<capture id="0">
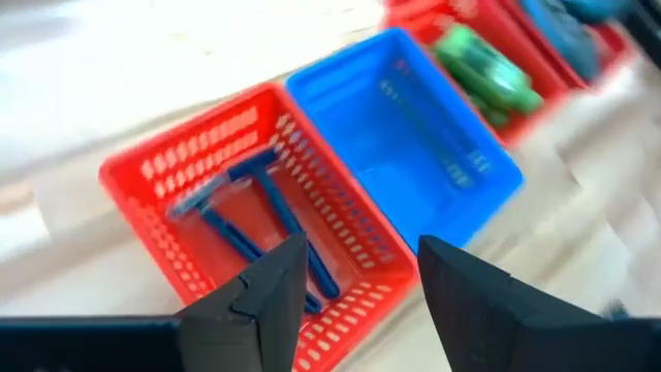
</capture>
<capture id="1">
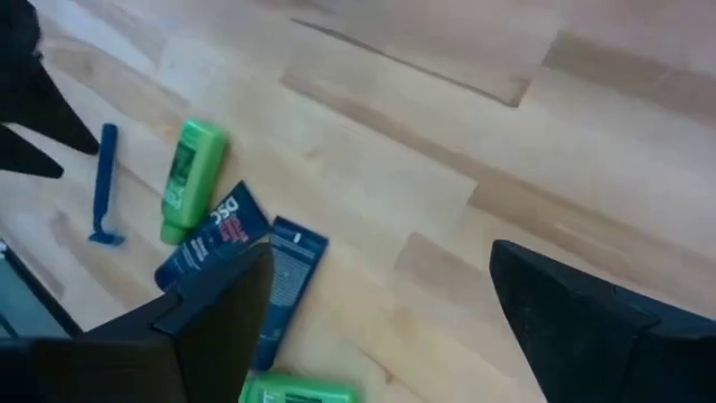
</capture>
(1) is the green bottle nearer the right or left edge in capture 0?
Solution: Right.
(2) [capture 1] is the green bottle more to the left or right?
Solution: Left.
